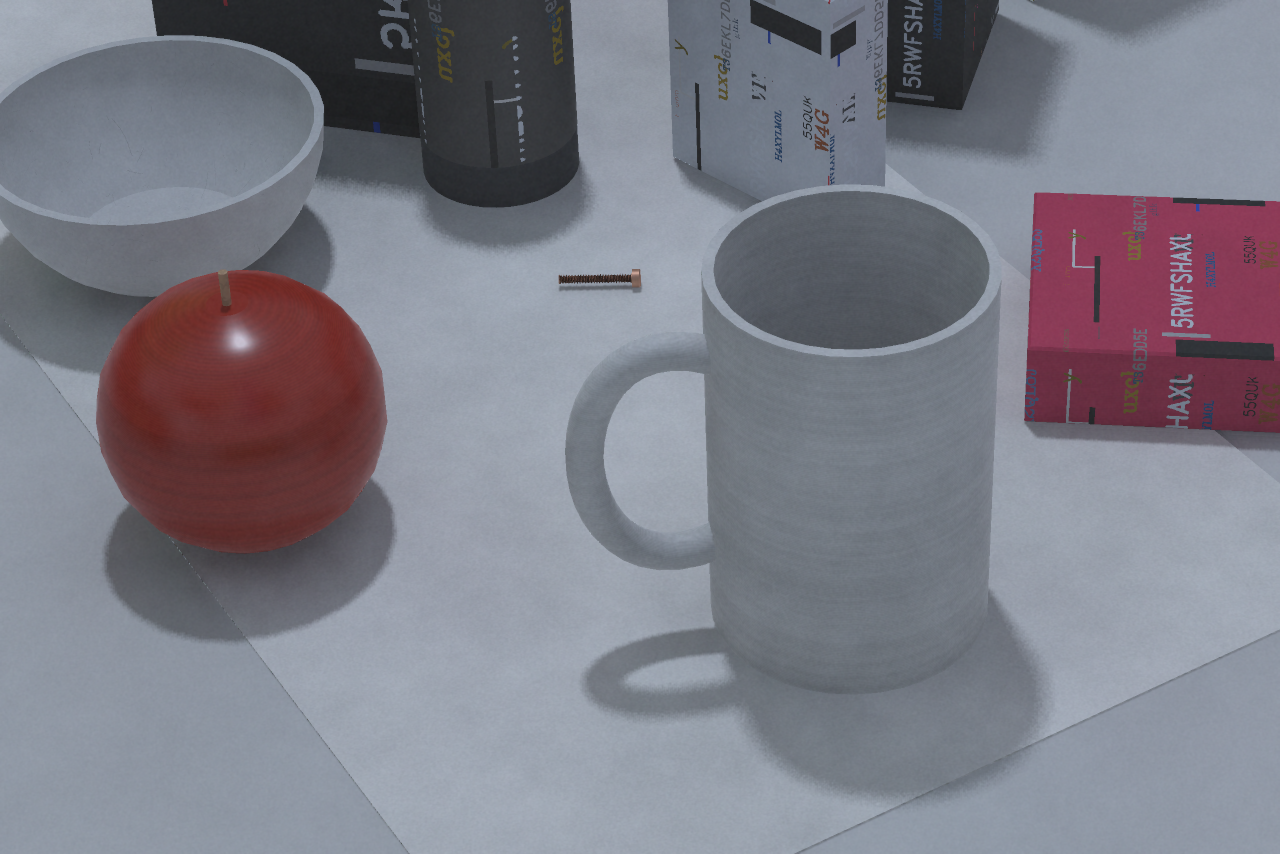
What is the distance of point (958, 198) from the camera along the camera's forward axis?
1.00 m

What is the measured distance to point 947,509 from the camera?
31.19 inches

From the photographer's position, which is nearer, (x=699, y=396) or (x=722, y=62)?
(x=699, y=396)

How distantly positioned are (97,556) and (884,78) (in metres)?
0.28

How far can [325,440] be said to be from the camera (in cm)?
83.6

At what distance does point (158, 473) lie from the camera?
0.83 m

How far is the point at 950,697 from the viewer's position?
818mm

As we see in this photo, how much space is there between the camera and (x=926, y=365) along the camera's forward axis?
76.0cm

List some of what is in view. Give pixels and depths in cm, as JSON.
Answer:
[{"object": "bolt", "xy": [604, 278], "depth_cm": 96.4}]

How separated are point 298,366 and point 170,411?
3.5 centimetres

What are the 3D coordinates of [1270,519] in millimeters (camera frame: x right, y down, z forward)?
(172, 25, 869)

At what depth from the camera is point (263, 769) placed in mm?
806

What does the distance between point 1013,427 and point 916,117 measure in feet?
0.55

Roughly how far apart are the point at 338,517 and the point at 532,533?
55 millimetres

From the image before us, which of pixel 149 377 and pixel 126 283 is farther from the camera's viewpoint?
pixel 126 283

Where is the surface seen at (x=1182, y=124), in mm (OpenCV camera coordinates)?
(175, -98, 1028)

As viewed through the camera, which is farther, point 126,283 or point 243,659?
point 126,283

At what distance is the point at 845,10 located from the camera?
0.94m
